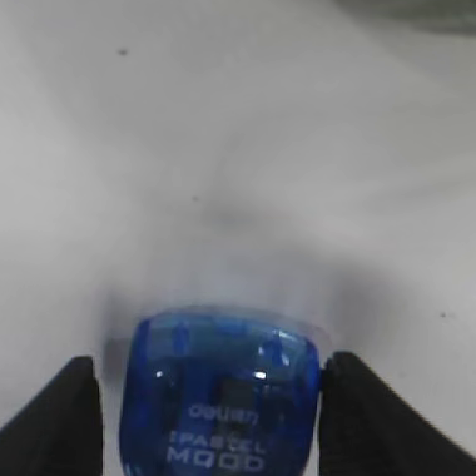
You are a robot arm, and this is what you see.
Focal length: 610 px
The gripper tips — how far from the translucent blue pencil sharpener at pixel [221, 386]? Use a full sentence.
The distance from the fingertips to the translucent blue pencil sharpener at pixel [221, 386] is 0.007 metres.
